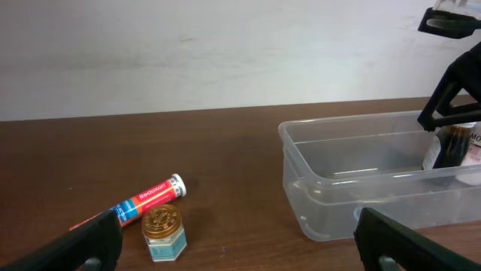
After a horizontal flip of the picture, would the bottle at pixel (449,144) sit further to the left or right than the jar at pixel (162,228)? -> left
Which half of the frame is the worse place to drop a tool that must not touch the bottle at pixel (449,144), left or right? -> right
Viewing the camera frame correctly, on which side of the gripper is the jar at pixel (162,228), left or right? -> left
